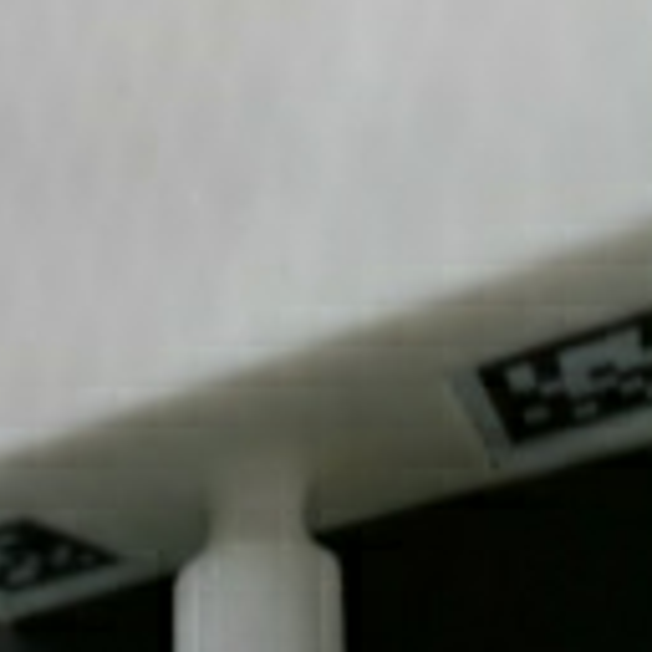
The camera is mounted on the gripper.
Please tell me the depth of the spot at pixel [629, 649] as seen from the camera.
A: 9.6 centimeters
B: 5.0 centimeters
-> A: 9.6 centimeters
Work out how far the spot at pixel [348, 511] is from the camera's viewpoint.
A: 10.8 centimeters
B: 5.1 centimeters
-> A: 10.8 centimeters
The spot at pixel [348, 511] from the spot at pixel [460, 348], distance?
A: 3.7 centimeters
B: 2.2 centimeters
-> A: 3.7 centimeters
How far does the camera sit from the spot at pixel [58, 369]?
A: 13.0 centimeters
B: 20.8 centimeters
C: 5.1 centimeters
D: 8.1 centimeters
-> D: 8.1 centimeters
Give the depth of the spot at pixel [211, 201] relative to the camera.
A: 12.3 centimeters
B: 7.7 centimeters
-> B: 7.7 centimeters
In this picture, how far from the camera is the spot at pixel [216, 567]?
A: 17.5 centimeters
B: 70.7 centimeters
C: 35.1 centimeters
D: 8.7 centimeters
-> D: 8.7 centimeters
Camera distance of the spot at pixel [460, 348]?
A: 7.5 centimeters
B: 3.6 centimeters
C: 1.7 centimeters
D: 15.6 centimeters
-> A: 7.5 centimeters
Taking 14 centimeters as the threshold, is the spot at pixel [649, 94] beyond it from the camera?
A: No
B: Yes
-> A: No
